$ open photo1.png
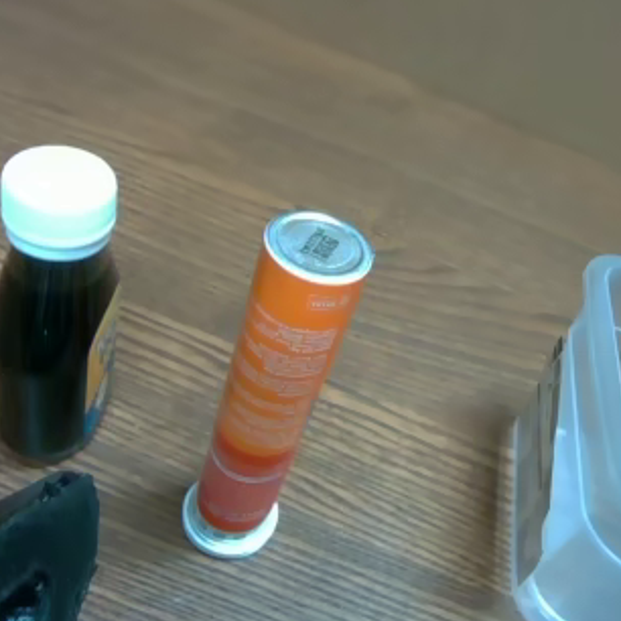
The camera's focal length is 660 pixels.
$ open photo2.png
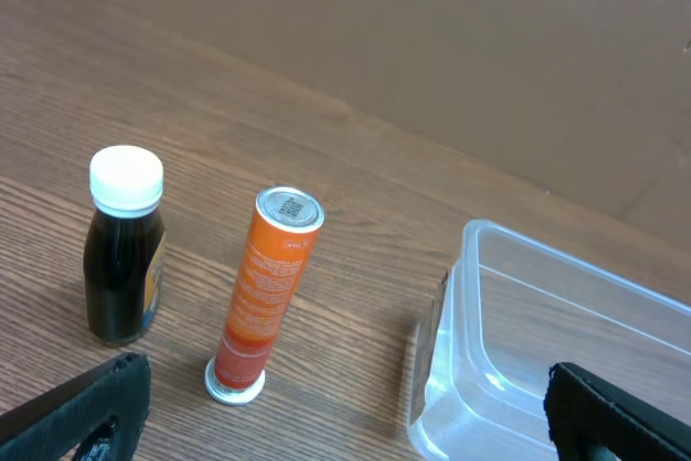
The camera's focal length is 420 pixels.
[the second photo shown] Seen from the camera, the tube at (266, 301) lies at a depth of 17.9 cm.
